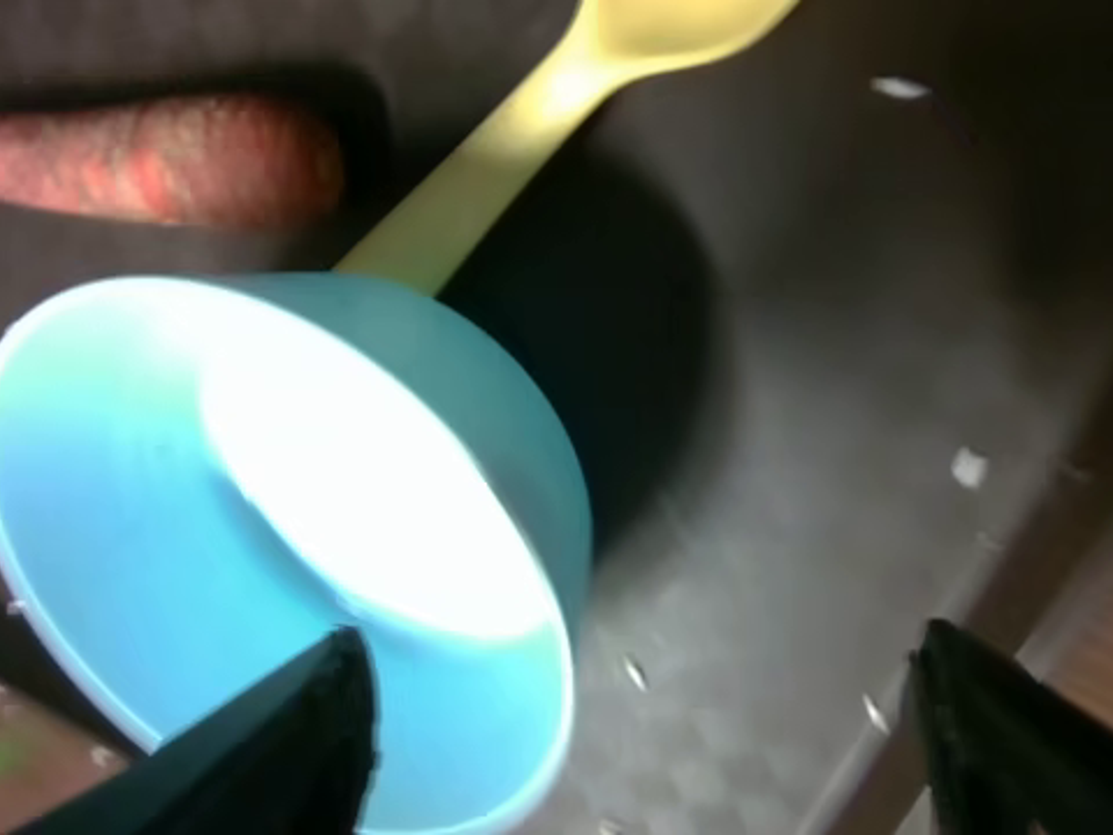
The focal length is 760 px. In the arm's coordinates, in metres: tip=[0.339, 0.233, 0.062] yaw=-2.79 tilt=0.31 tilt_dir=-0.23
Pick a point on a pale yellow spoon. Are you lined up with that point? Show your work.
Pale yellow spoon: at (631, 38)
Where the gripper would land: (714, 499)
Offset right in the picture ≈ -0.016 m
Offset up in the picture ≈ 0.088 m
Picture right, in the arm's axes = (cos(yaw), sin(yaw)) = (cos(-2.79), sin(-2.79)) = (-0.939, -0.344)
Picture up, in the arm's axes = (-sin(yaw), cos(yaw)) = (0.344, -0.939)
Move = offset right × picture right + offset up × picture up = -0.016 × (-0.939, -0.344) + 0.088 × (0.344, -0.939) = (0.045, -0.077) m
Goal = tip + move = (0.339, 0.233) + (0.045, -0.077) = (0.384, 0.156) m
Length of the move = √(0.045² + (-0.077)²) = 0.089 m
Lined up (within 0.02 m)? 0.089 ≥ 0.02, so no
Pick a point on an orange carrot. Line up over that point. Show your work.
Orange carrot: at (209, 161)
Where the gripper would land: (714, 499)
Offset right in the picture ≈ -0.098 m
Offset up in the picture ≈ 0.068 m
Picture right, in the arm's axes = (cos(yaw), sin(yaw)) = (cos(-2.79), sin(-2.79)) = (-0.939, -0.344)
Picture up, in the arm's axes = (-sin(yaw), cos(yaw)) = (0.344, -0.939)
Move = offset right × picture right + offset up × picture up = -0.098 × (-0.939, -0.344) + 0.068 × (0.344, -0.939) = (0.115, -0.030) m
Goal = tip + move = (0.339, 0.233) + (0.115, -0.030) = (0.454, 0.203) m
Length of the move = √(0.115² + (-0.030)²) = 0.119 m
Lined up to begin with (within 0.02 m)? 0.119 ≥ 0.02, so no
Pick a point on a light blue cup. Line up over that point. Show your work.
Light blue cup: at (163, 583)
Where the gripper would land: (714, 499)
Offset right in the picture ≈ -0.119 m
Offset up in the picture ≈ -0.022 m
Picture right, in the arm's axes = (cos(yaw), sin(yaw)) = (cos(-2.79), sin(-2.79)) = (-0.939, -0.344)
Picture up, in the arm's axes = (-sin(yaw), cos(yaw)) = (0.344, -0.939)
Move = offset right × picture right + offset up × picture up = -0.119 × (-0.939, -0.344) + (-0.022) × (0.344, -0.939) = (0.104, 0.062) m
Goal = tip + move = (0.339, 0.233) + (0.104, 0.062) = (0.443, 0.295) m
Length of the move = √(0.104² + 0.062²) = 0.121 m
Lined up to begin with (within 0.02 m)? 0.121 ≥ 0.02, so no
